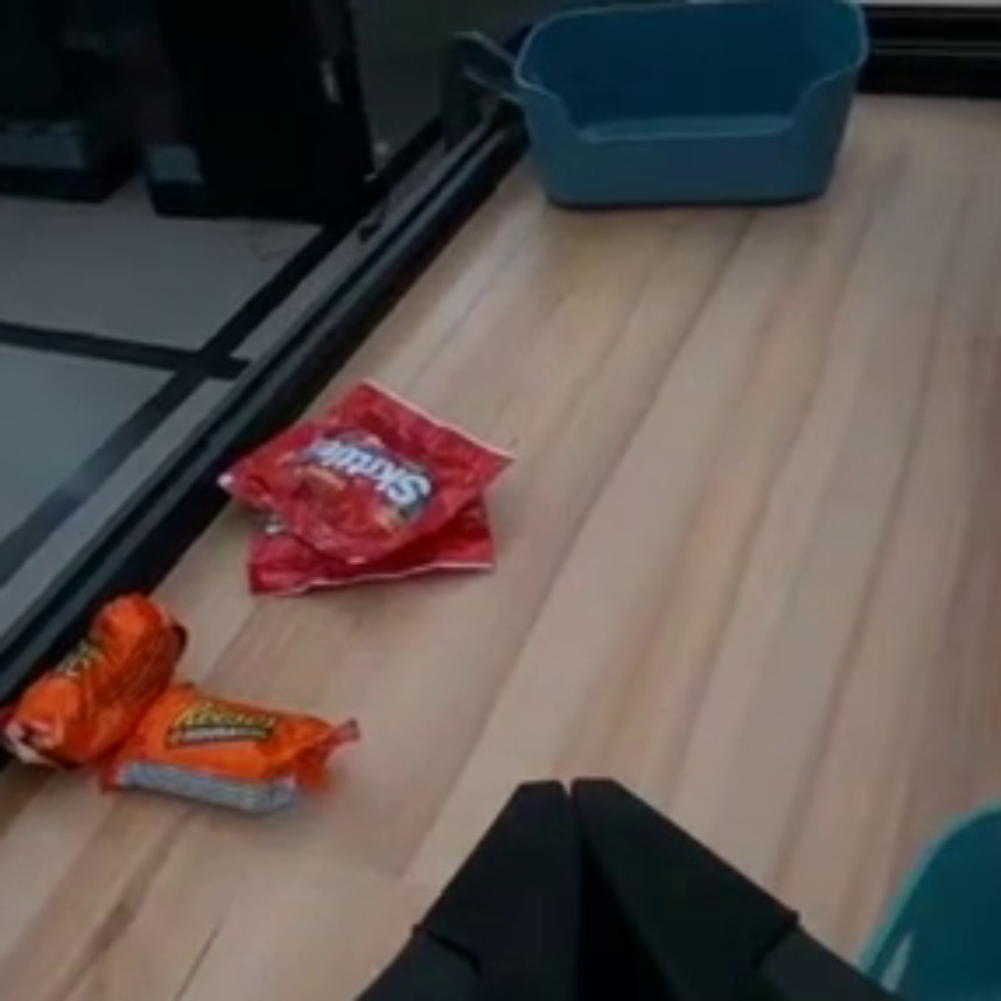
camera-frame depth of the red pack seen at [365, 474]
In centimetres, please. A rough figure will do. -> 38 cm
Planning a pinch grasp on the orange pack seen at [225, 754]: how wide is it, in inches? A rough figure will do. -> 1 in
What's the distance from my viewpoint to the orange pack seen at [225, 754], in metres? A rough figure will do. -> 0.31 m
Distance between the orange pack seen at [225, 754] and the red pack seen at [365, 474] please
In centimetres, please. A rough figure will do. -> 12 cm
